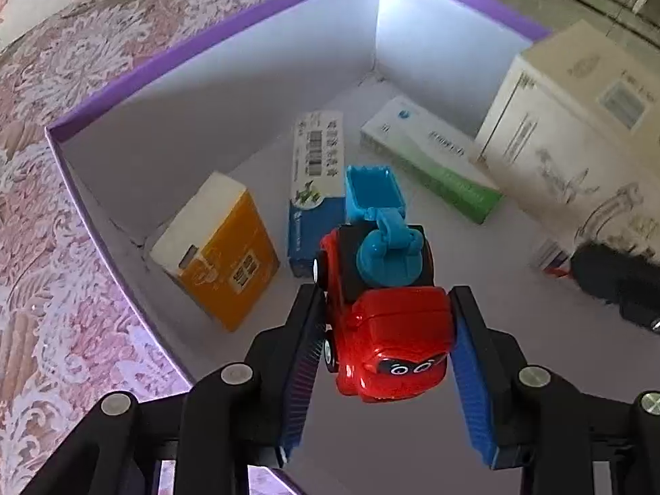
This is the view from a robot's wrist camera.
> If the green-white pack at (431, 156) were in the middle of the frame, which direction, right or left, would the camera turn to put the blue-white pack at (313, 183) there instead?
left
> To have a horizontal scan of the image reach the orange pack at (218, 250) before the green-white pack at (431, 156), should it begin at the left or right edge?
left
> If the photo were rotated 360 degrees, which side would the orange pack at (218, 250) end up on, left or right?
left
> Does reaching the orange pack at (218, 250) with the camera take a longer move than reaching the green-white pack at (431, 156)?
no
> Is the claim 'the orange pack at (218, 250) is nearer the camera than the green-white pack at (431, 156)' false?
no
